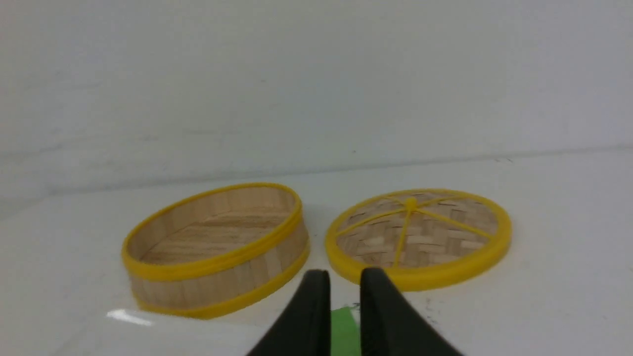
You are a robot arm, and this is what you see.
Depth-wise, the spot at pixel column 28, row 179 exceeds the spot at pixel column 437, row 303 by 0.626 m.
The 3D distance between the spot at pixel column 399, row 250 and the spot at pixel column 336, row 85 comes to 0.381 m.
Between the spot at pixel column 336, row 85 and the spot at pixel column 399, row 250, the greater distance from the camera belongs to the spot at pixel column 336, row 85.
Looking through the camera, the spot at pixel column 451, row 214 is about 0.525 m away.
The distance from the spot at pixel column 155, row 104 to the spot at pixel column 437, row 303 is 0.688 m.
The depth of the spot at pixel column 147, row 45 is 0.836 m.
